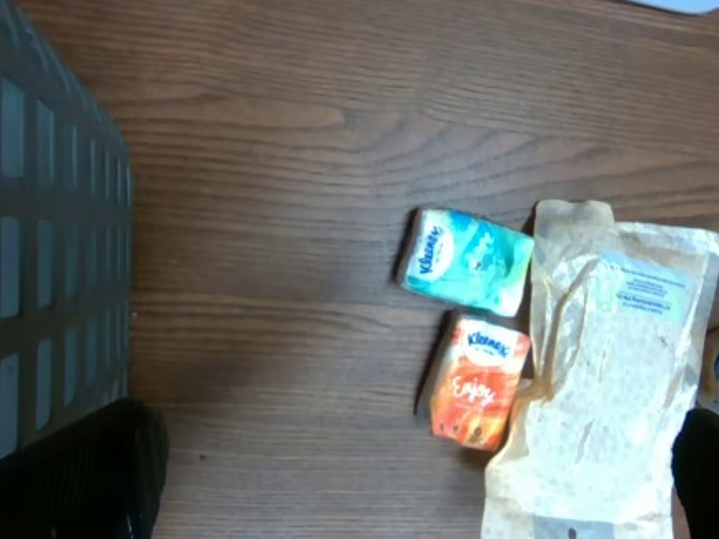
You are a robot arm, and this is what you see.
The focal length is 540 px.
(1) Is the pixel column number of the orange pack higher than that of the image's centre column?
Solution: Yes.
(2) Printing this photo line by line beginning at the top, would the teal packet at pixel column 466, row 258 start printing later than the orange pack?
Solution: No.
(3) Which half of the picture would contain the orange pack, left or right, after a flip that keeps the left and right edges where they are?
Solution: Right.
